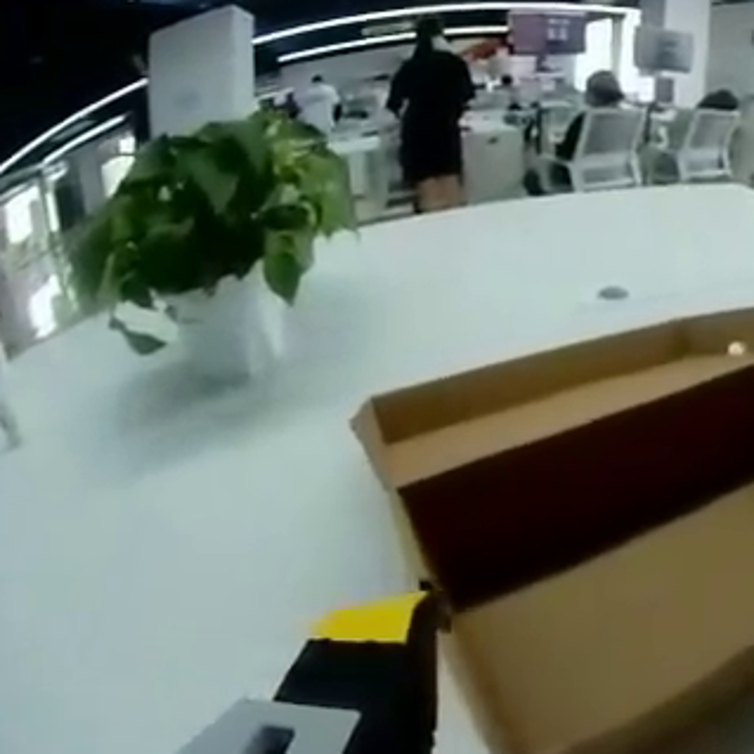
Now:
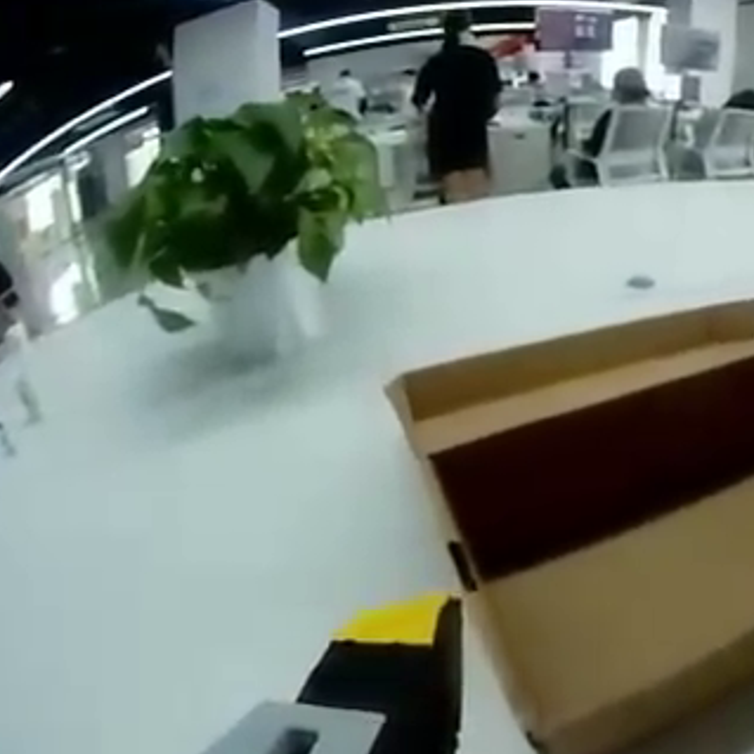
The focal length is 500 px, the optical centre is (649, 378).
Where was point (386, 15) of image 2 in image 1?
[361, 19]
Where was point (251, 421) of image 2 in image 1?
[225, 446]
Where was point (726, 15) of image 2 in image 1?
[700, 16]
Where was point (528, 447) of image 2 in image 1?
[497, 477]
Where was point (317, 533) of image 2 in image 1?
[293, 561]
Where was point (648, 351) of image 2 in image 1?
[620, 366]
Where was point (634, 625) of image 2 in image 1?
[610, 651]
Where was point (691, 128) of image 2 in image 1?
[665, 130]
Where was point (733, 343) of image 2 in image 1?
[705, 358]
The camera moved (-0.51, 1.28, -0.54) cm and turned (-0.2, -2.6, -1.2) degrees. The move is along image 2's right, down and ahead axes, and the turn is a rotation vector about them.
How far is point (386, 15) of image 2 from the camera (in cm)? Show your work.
In image 1: (361, 19)
Lens distortion: too large to triangulate
Depth ≈ 433.9 cm
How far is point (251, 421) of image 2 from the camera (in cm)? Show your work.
In image 1: (225, 446)
Lens distortion: too large to triangulate
Depth ≈ 36.7 cm
